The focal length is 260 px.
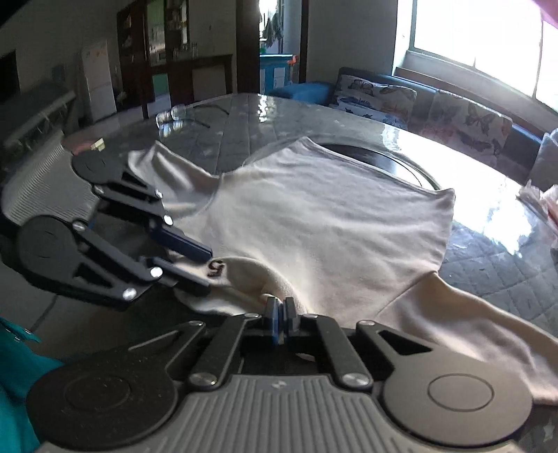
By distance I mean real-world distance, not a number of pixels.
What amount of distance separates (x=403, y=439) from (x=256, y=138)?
507 millimetres

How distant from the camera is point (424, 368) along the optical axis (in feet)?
0.17

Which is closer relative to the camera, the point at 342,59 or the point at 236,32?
the point at 342,59

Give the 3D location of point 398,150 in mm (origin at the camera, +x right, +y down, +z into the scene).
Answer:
(248, -188, 474)

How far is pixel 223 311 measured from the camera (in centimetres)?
17.1

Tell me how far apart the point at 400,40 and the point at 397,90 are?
0.64 meters

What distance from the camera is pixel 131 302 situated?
13.4 centimetres

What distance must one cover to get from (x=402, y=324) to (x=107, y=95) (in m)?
4.87

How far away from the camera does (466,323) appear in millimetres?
180

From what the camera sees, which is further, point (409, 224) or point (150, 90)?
point (150, 90)

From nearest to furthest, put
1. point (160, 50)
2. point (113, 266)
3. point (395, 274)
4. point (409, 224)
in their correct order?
point (113, 266) → point (395, 274) → point (409, 224) → point (160, 50)

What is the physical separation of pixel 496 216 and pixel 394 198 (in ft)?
0.67

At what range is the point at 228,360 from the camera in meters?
0.06

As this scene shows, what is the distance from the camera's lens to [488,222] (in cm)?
30.4

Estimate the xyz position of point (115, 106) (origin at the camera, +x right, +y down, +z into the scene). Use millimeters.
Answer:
(-2804, -2316, 3333)

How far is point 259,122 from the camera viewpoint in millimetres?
556

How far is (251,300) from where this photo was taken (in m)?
0.17

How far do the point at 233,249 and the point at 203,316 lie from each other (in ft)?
0.24

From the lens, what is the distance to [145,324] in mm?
187

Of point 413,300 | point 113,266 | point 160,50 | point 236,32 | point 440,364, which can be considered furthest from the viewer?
point 160,50

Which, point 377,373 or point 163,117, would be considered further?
point 163,117

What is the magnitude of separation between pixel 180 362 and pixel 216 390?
1.9 cm

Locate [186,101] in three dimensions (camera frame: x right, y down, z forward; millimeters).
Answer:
(-1234, -1851, 2916)
